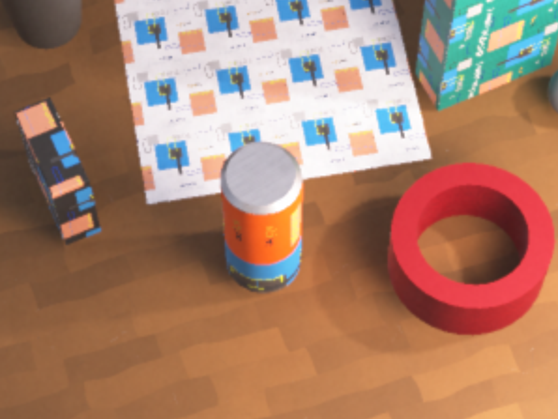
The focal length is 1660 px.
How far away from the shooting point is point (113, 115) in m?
1.240

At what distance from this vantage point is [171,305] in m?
1.170

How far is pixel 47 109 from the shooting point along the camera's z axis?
3.770 ft

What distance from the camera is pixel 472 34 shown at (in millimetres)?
1159

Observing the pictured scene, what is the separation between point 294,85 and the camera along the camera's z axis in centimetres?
125.0

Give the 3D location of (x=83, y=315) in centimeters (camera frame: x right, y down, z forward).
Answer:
(-13.9, 7.5, 116.7)

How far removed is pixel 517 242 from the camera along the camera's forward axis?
3.875 feet

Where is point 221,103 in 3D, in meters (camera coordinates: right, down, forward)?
(-0.043, -0.079, 1.243)

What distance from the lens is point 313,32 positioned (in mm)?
1270

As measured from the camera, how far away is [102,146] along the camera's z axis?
1228 millimetres

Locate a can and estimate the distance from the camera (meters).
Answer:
(263, 216), 1.059 meters
